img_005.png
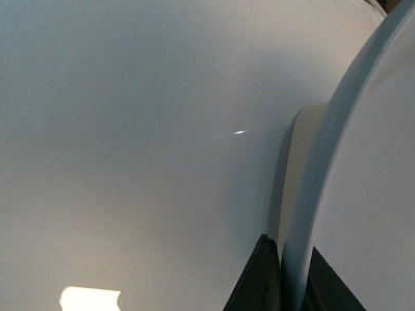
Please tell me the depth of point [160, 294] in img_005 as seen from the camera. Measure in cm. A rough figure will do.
40 cm

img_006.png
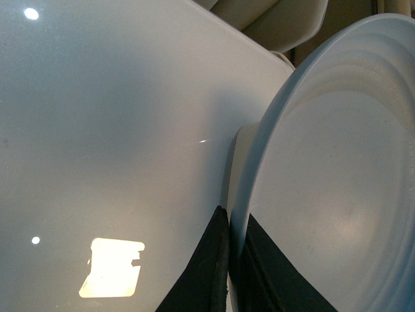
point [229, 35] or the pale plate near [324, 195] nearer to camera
The pale plate near [324, 195]

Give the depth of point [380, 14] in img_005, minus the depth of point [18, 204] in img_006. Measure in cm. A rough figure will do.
29 cm

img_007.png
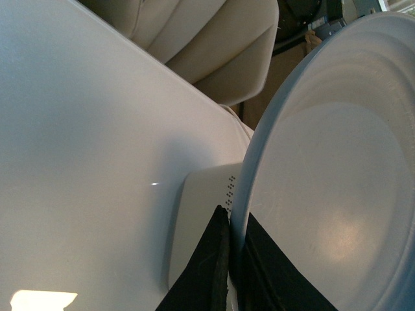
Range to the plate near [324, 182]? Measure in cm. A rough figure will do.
14 cm

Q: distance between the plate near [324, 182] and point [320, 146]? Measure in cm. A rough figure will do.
2 cm

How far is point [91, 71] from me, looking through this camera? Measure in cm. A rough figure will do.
43 cm

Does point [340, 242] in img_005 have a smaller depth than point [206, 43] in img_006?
Yep

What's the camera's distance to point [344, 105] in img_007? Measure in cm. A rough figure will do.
14 cm

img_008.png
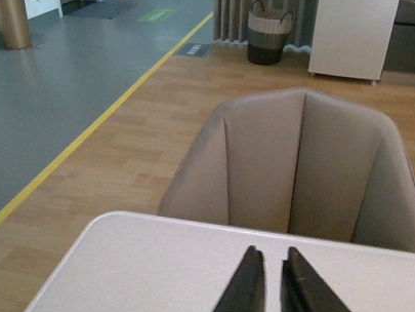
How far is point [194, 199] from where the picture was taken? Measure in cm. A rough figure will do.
74 cm

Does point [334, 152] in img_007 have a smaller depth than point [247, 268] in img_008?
Nope

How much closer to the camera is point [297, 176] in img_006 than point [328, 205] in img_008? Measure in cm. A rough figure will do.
60 cm

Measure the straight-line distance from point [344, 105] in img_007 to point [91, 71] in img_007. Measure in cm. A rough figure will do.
42 cm

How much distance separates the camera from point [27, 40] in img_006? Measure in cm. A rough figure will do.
33 cm

